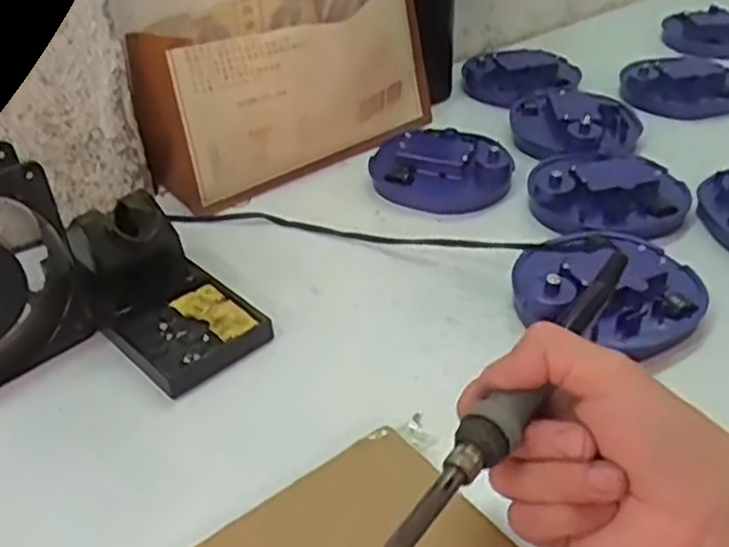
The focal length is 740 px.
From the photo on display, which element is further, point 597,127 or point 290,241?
point 597,127

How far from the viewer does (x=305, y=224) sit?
0.53 meters

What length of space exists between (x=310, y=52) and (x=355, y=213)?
12.4cm

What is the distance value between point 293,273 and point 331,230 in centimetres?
5.1

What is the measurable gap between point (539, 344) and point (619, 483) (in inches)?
2.27

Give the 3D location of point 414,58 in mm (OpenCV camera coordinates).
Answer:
(43, -187, 642)

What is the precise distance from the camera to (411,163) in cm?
56.8

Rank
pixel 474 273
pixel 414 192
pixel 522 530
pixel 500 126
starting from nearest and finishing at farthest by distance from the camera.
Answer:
pixel 522 530 → pixel 474 273 → pixel 414 192 → pixel 500 126

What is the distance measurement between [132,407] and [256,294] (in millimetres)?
107

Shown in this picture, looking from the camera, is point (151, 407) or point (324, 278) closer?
point (151, 407)

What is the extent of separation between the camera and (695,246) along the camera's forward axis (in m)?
0.49

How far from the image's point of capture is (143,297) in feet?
1.48

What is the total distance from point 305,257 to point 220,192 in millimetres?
105

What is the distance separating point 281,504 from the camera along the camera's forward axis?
337 mm

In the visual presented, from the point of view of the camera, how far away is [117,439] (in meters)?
0.39

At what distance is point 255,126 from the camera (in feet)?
1.82

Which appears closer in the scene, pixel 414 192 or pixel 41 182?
pixel 41 182

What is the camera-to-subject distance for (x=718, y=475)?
0.871 feet

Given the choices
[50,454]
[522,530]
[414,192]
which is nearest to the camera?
[522,530]

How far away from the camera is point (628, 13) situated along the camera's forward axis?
0.82m

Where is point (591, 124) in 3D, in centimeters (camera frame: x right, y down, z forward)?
(18.2, -12.0, 59.2)

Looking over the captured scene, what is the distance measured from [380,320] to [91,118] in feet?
0.86

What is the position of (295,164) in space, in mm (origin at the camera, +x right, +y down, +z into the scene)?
(-54, -86, 583)
